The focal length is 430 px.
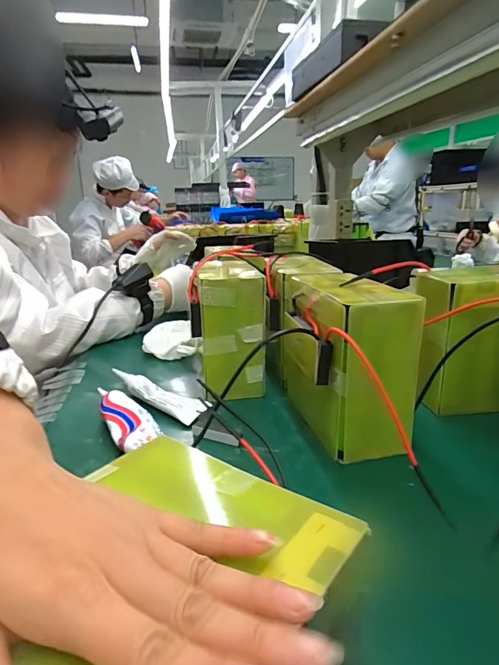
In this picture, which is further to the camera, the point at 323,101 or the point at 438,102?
the point at 323,101

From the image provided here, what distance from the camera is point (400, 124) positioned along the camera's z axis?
41.87 inches

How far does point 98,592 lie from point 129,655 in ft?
0.077

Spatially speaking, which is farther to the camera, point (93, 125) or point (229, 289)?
point (93, 125)

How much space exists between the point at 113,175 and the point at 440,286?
7.444 ft

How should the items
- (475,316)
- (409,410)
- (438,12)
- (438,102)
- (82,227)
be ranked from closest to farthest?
(409,410) → (475,316) → (438,12) → (438,102) → (82,227)

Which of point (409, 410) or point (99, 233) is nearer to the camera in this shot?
point (409, 410)

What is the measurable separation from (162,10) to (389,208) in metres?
1.672

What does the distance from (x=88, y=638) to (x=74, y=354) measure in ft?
1.931

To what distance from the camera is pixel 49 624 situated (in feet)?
0.445

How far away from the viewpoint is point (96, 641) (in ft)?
0.432

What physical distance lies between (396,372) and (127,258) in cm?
82.1

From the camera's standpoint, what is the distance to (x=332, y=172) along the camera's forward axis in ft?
3.940

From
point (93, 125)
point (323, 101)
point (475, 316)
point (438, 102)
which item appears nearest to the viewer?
point (475, 316)

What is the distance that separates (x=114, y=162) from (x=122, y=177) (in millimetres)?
89

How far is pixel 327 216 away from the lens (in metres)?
1.325

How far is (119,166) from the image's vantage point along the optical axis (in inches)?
91.82

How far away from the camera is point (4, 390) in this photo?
207 mm

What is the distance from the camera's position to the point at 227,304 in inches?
18.91

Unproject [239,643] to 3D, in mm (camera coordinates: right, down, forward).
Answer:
(-3, 94, 129)

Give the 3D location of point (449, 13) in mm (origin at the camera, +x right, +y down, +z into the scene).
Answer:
(255, -406, 546)

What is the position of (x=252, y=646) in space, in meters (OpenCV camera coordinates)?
(0.001, 0.094, 0.128)

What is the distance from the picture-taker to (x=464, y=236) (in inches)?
67.65
